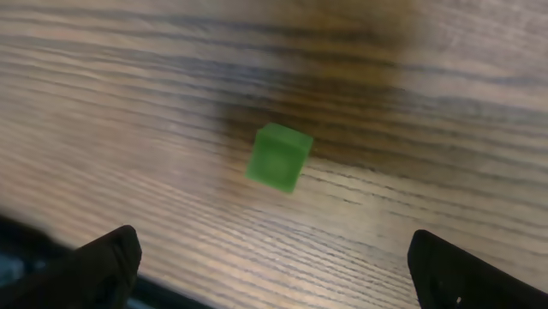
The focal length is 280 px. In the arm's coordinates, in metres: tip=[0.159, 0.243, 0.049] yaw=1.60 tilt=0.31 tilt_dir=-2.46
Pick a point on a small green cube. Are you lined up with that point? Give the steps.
Small green cube: pixel (280, 158)
Going straight down, the gripper lands at: (297, 181)
Gap right in the picture ≈ -0.005 m
Gap up in the picture ≈ 0.020 m
Picture right, in the arm's axes = (cos(yaw), sin(yaw)) = (cos(1.60), sin(1.60)) = (-0.029, 1.000)
Picture up, in the arm's axes = (-sin(yaw), cos(yaw)) = (-1.000, -0.029)
Move = gap right × picture right + gap up × picture up = -0.005 × (-0.029, 1.000) + 0.020 × (-1.000, -0.029) = (-0.020, -0.006) m
Goal = tip + move = (0.159, 0.243) + (-0.020, -0.006) = (0.139, 0.237) m
Distance to move = √((-0.020)² + (-0.006)²) = 0.021 m
Lined up (within 0.02 m)? 0.021 ≥ 0.02, so no
